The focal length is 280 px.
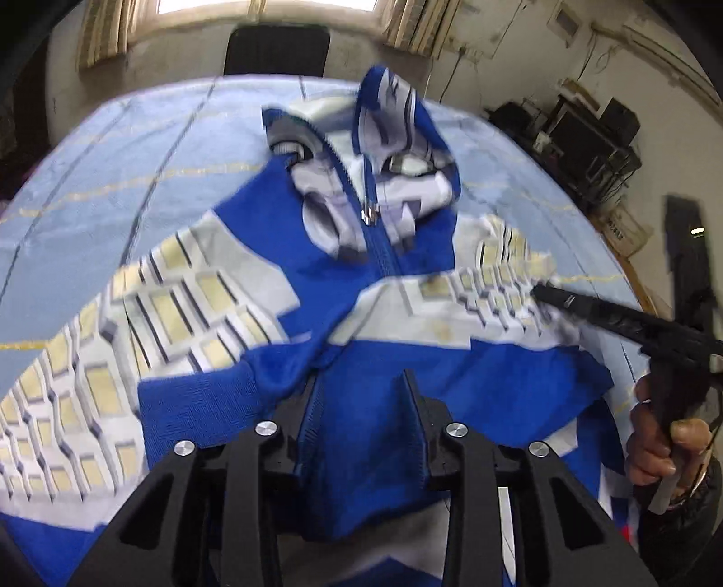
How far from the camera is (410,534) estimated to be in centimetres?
9.4

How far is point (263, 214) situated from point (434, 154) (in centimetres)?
18.8

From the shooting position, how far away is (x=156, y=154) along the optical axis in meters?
0.193

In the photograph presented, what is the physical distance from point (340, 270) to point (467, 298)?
8.0 centimetres

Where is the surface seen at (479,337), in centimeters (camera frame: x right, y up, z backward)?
(6.7, -1.8, -15.0)

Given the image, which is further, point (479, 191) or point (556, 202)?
point (556, 202)

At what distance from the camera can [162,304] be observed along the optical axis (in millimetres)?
113

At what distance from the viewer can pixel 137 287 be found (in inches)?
4.24

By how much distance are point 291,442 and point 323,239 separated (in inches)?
4.71

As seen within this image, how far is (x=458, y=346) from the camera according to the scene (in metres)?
0.139

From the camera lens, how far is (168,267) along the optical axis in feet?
0.391

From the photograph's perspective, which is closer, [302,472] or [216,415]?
[302,472]

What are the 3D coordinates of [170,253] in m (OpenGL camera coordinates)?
(-0.102, 0.028, -0.120)

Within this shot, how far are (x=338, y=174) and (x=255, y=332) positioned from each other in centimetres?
13.0

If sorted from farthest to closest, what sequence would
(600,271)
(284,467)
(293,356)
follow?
(600,271) → (293,356) → (284,467)

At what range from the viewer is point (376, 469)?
0.320ft

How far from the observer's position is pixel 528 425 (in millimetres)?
126
